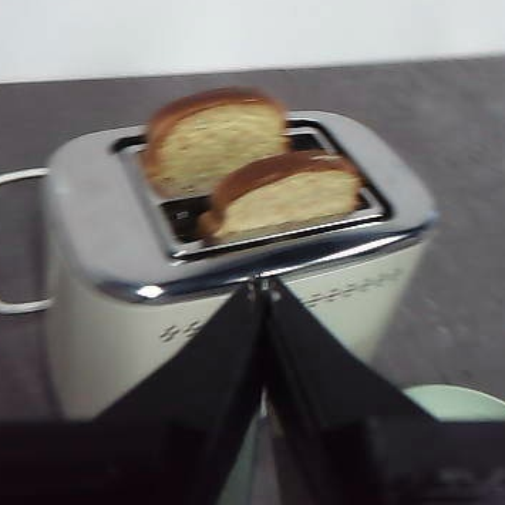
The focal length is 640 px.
- Which way should the wrist shift in the image, right or left, to go from hovering above the toaster @ (135, 282) to hovering above the bread @ (288, 189)?
- right
- Which direction, left or right from the camera's perspective, does the bread @ (288, 189) travel if someone pushes it directly away from the toaster @ (135, 282)?
- right
